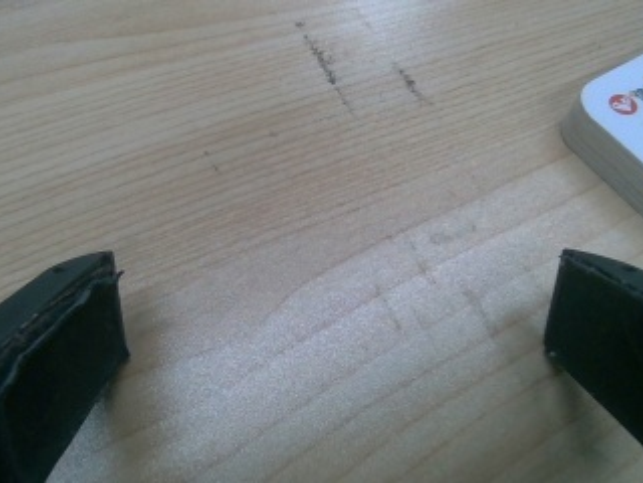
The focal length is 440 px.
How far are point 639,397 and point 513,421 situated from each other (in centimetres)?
2.7

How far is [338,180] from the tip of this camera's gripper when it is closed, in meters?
0.02

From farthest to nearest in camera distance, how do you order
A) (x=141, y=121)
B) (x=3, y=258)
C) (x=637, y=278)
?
1. (x=141, y=121)
2. (x=3, y=258)
3. (x=637, y=278)

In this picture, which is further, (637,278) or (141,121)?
(141,121)

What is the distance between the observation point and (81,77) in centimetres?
12.6

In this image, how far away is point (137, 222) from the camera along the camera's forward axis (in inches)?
4.19

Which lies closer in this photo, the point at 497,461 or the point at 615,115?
the point at 497,461

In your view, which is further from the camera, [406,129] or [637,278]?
[406,129]

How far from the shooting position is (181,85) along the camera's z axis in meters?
0.13

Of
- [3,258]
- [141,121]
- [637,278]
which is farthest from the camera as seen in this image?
[141,121]

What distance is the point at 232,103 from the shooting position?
0.410 ft

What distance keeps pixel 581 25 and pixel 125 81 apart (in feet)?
0.48

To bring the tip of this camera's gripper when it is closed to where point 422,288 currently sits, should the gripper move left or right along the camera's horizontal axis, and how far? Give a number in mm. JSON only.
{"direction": "right", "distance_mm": 22}

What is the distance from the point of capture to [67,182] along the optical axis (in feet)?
0.36

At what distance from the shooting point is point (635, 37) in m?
0.15

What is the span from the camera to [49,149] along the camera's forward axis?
11.4 centimetres

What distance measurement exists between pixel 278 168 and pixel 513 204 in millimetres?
62

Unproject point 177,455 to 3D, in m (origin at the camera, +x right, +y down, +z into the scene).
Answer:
(-0.029, 0.043, 0.085)

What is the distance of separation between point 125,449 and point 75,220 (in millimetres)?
57

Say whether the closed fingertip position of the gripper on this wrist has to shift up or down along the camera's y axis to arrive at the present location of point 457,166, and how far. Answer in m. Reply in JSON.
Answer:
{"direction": "up", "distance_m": 0.027}

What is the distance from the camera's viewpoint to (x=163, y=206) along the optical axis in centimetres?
10.9

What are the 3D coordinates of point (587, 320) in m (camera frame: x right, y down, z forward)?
(0.046, 0.014, 0.079)

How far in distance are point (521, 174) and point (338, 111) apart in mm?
52

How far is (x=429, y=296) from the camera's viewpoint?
4.06 inches

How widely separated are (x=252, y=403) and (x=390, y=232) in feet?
0.17

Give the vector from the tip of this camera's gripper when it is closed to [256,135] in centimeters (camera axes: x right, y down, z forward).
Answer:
(-2.0, -3.6, 0.7)

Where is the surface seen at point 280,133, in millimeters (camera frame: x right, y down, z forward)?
(-12, -30, 121)
